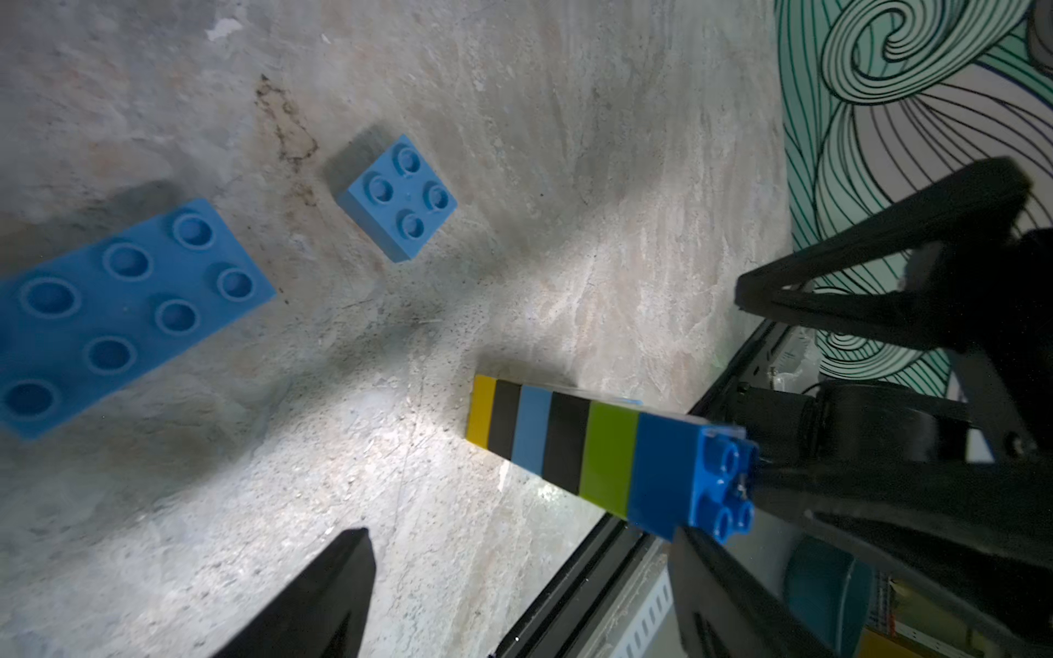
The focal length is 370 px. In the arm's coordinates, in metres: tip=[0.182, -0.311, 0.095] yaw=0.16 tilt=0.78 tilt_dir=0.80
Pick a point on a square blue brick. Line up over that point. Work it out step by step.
Square blue brick: pixel (396, 202)
Where the gripper would land: (397, 451)
Offset right in the image ≈ -0.006 m
Offset up in the image ≈ 0.097 m
Image right, in the arm's axes = (cos(yaw), sin(yaw)) = (cos(0.16), sin(0.16)) = (0.987, 0.159)
Image up, in the arm's axes = (-sin(yaw), cos(yaw)) = (-0.159, 0.987)
Move = offset right × image right + offset up × image up = -0.006 × (0.987, 0.159) + 0.097 × (-0.159, 0.987) = (-0.021, 0.095) m
Goal = tip + move = (0.182, -0.311) + (-0.021, 0.095) = (0.161, -0.216) m
Length of the move = √((-0.021)² + 0.095²) = 0.097 m
Lined up already (within 0.02 m)? 0.097 ≥ 0.02, so no
